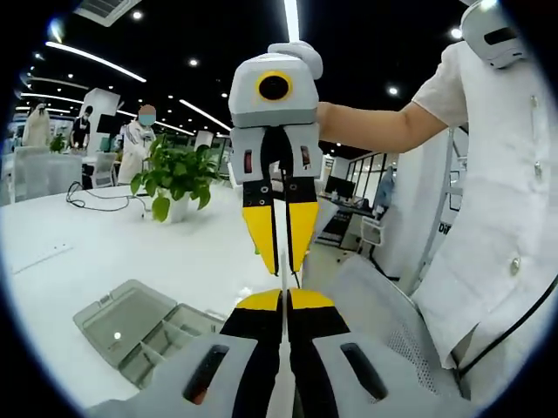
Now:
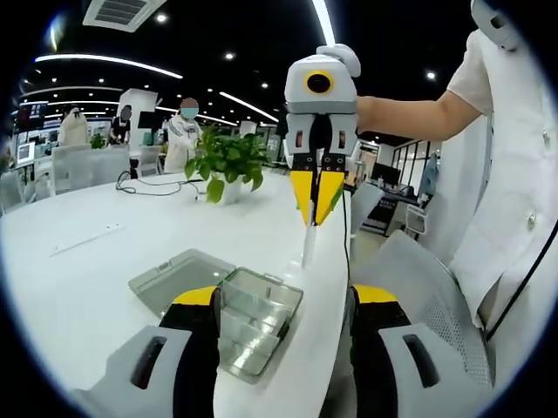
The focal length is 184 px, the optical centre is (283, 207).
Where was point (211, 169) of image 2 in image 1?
[157, 185]
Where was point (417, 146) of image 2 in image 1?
[372, 159]
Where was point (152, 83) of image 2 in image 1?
[116, 84]
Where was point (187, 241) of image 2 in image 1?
[130, 267]
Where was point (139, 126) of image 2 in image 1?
[98, 130]
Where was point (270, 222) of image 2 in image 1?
[217, 244]
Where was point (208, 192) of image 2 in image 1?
[154, 209]
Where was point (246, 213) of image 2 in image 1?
[192, 234]
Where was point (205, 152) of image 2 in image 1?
[153, 166]
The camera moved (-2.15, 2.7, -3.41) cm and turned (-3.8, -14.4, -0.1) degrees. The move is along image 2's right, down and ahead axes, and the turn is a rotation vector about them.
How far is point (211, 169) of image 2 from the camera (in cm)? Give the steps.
In image 1: (157, 185)
Lens distortion: too large to triangulate
Depth by eye ≈ 64.2 cm
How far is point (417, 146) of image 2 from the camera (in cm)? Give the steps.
In image 1: (372, 159)
Lens distortion: too large to triangulate
Depth by eye ≈ 394.2 cm
